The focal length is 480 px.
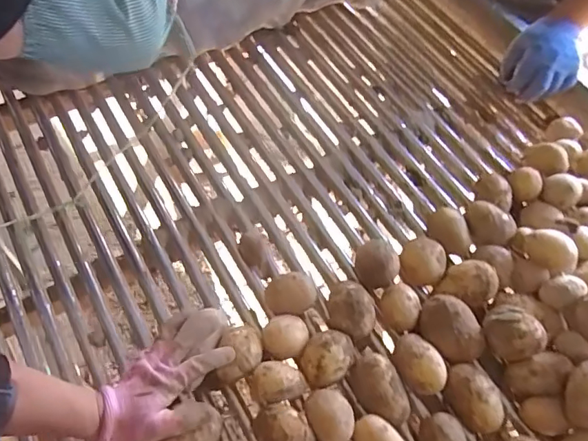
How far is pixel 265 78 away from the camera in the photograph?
0.83 m

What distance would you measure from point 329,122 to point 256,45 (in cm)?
23.4

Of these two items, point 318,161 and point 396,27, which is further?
point 396,27

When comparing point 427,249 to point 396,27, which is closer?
point 427,249

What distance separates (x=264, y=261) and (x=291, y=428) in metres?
0.22

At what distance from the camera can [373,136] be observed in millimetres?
784

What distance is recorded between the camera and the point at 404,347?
562 millimetres

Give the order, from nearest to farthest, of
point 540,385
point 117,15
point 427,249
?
point 117,15 < point 540,385 < point 427,249

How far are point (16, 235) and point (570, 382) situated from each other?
26.42 inches

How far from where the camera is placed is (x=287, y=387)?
0.51 meters

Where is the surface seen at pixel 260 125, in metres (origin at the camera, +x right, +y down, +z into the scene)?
(-0.056, -0.153, 0.776)

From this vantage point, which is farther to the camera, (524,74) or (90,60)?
(524,74)

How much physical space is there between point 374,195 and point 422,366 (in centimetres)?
27.3

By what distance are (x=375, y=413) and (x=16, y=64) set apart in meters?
0.64

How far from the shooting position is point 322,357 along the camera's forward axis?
0.54m

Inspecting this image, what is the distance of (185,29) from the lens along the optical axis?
0.71m

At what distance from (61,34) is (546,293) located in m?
0.61

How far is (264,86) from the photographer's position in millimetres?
819

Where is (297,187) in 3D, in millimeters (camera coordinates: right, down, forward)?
(3, -50, 721)

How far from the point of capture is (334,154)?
75.9cm

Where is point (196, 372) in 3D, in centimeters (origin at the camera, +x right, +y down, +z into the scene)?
(-10.2, 15.7, 48.4)

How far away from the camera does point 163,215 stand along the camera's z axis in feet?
2.15

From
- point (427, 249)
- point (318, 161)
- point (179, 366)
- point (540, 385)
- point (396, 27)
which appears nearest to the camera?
point (179, 366)
